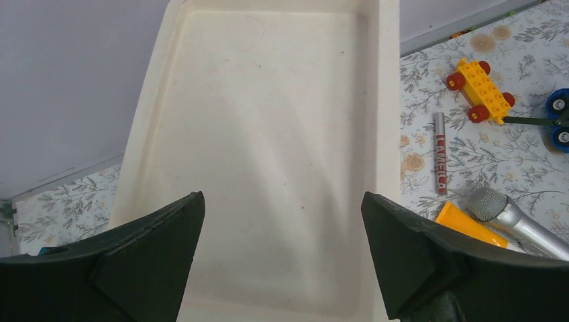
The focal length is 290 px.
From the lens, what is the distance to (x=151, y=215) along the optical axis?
0.349 ft

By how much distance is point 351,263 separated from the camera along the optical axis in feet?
0.627

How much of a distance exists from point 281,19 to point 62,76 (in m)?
0.249

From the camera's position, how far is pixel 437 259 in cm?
7.8

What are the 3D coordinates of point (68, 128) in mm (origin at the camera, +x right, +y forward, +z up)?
(-295, 388, 49)

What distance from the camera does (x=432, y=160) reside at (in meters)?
0.451

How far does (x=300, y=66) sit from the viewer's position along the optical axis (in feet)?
0.776

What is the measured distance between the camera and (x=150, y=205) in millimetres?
218

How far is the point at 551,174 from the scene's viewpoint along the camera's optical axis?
432mm

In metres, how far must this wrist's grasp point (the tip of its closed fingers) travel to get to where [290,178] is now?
0.065

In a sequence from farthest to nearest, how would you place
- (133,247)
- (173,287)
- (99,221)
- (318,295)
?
(99,221) > (318,295) > (173,287) > (133,247)

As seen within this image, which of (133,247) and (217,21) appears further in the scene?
(217,21)

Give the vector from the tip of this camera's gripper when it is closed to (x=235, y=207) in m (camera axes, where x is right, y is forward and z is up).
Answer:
(-0.034, 0.061, -0.013)

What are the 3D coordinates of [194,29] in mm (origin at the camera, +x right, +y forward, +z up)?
(-82, 258, 122)

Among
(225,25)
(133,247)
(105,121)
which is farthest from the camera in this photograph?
(105,121)

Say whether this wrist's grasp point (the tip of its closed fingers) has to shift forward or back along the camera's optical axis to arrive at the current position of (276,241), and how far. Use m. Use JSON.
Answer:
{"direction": "forward", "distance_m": 0.052}

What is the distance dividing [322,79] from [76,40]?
244 millimetres

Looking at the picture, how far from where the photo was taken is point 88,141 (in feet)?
1.415

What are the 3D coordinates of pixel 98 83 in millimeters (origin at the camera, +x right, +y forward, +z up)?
(-222, 338, 95)

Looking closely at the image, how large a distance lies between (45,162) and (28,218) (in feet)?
0.388

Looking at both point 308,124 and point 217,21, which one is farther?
point 217,21

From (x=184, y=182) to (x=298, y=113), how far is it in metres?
0.103

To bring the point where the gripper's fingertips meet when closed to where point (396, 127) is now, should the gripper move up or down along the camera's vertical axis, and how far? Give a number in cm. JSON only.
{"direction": "up", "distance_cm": 4.2}

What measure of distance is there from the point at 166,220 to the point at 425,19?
54.5 centimetres

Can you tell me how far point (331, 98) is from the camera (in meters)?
0.228

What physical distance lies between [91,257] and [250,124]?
0.557 ft

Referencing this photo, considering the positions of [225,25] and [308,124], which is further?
[225,25]
